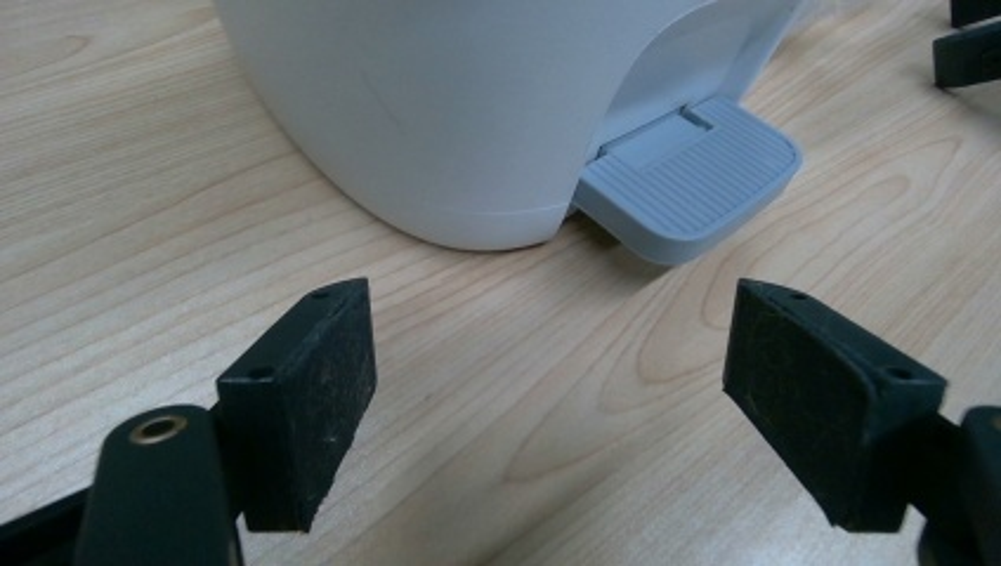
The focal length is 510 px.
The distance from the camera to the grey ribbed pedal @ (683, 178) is 5.7 in.
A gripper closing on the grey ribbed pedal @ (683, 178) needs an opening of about 1.7 in.
